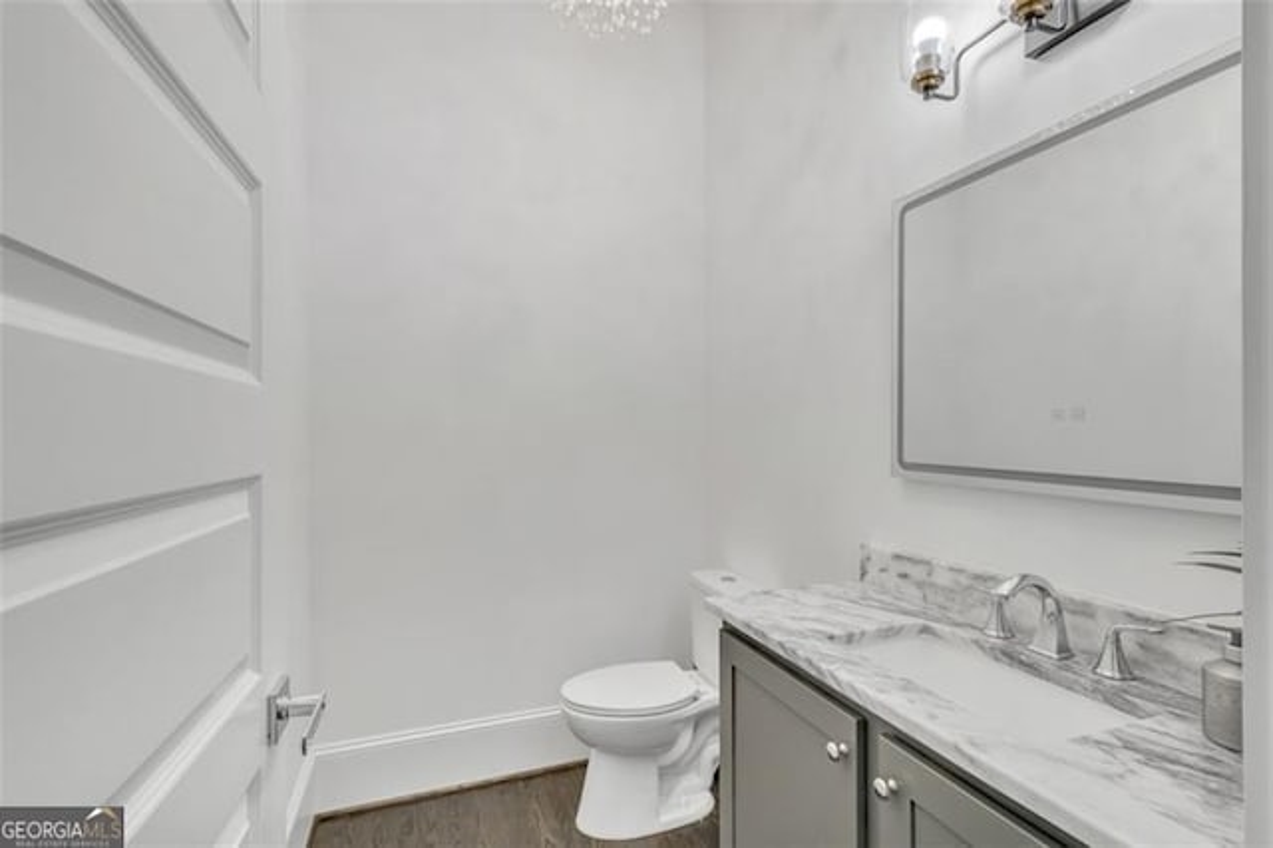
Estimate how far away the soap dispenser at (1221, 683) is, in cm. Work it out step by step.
Opposite edges: (1229, 628), (1228, 751)
Actual span ≈ 16.3 cm
Span in pixels = √((1229 − 1228)² + (751 − 628)²) = 123 px
Focal length ≈ 650 px
Depth = focal length × actual span ÷ span in pixels = 650 × 16.3 ÷ 123 = 86.1 cm
